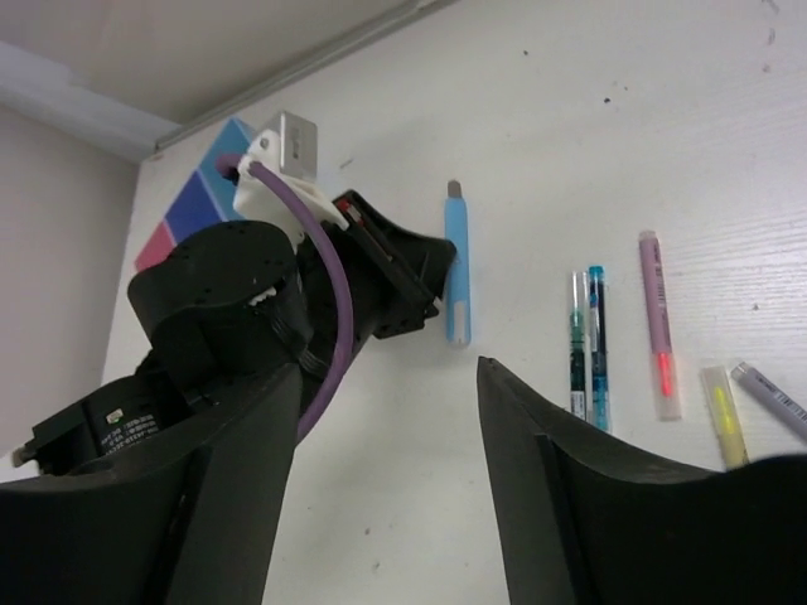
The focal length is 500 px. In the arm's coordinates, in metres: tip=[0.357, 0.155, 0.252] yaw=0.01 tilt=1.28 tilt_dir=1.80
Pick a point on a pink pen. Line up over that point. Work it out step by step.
Pink pen: pixel (668, 406)
Spot straight below the gripper: (603, 427)
Offset right in the image ≈ 0.041 m
Offset up in the image ≈ 0.010 m
Image right, in the arm's axes = (cos(yaw), sin(yaw)) = (cos(0.01), sin(0.01)) = (1.000, 0.010)
Image up, in the arm's axes = (-sin(yaw), cos(yaw)) = (-0.010, 1.000)
Move = offset right × image right + offset up × image up = 0.041 × (1.000, 0.010) + 0.010 × (-0.010, 1.000) = (0.041, 0.010) m
Goal = tip + move = (0.357, 0.155) + (0.041, 0.010) = (0.398, 0.165) m
Distance to move = √(0.041² + 0.010²) = 0.042 m
Lined up to begin with (within 0.02 m)? 0.042 ≥ 0.02, so no
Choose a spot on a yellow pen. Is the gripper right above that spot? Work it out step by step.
Yellow pen: pixel (715, 381)
Spot straight below the gripper: (603, 427)
Offset right in the image ≈ 0.068 m
Offset up in the image ≈ 0.021 m
Image right, in the arm's axes = (cos(yaw), sin(yaw)) = (cos(0.01), sin(0.01)) = (1.000, 0.010)
Image up, in the arm's axes = (-sin(yaw), cos(yaw)) = (-0.010, 1.000)
Move = offset right × image right + offset up × image up = 0.068 × (1.000, 0.010) + 0.021 × (-0.010, 1.000) = (0.068, 0.022) m
Goal = tip + move = (0.357, 0.155) + (0.068, 0.022) = (0.425, 0.177) m
Distance to move = √(0.068² + 0.022²) = 0.071 m
Lined up (within 0.02 m)? 0.071 ≥ 0.02, so no
